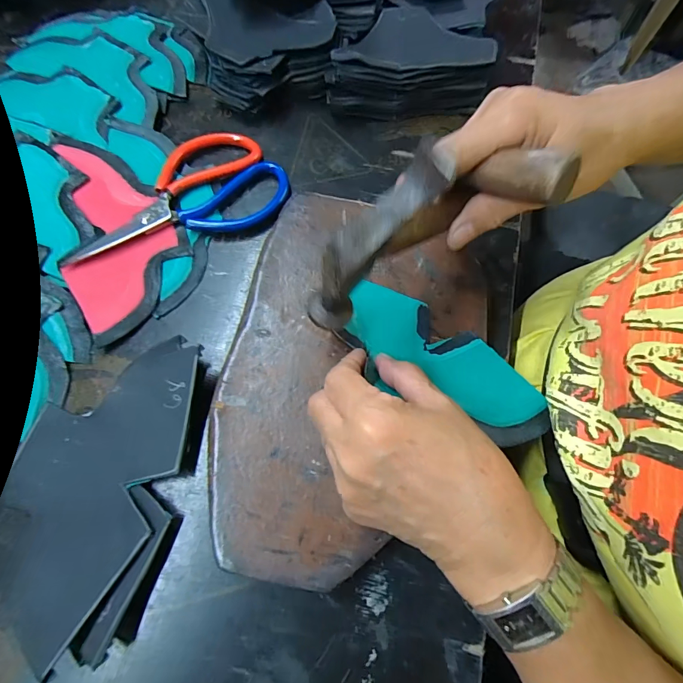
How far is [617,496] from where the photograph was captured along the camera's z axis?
0.188 m

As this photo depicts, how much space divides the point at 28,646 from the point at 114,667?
0.148 feet

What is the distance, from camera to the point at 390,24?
367mm

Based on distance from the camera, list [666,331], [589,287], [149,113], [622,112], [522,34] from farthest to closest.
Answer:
[522,34]
[149,113]
[589,287]
[622,112]
[666,331]

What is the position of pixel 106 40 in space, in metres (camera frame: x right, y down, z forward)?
(-0.232, -0.298, 0.385)

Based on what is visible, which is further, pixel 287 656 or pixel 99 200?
pixel 99 200

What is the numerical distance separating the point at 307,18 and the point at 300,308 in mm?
300

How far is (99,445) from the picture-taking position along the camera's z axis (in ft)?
0.799

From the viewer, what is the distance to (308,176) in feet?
1.161

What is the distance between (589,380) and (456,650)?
0.175 metres

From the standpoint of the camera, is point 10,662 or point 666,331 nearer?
point 666,331

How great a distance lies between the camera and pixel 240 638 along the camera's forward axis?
221mm

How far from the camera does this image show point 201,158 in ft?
1.165

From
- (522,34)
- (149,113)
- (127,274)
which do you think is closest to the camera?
(127,274)

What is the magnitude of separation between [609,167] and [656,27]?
5.491 feet

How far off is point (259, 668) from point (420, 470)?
0.501 ft

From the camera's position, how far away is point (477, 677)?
0.218m

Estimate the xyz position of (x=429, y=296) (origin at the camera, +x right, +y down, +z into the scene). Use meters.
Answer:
(0.065, -0.033, 0.288)

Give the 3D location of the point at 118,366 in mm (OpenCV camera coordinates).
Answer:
(-162, 18, 281)

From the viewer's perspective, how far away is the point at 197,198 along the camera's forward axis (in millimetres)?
335

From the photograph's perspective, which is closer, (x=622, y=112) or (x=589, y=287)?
(x=622, y=112)

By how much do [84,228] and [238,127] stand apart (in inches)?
6.68

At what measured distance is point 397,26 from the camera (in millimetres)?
367
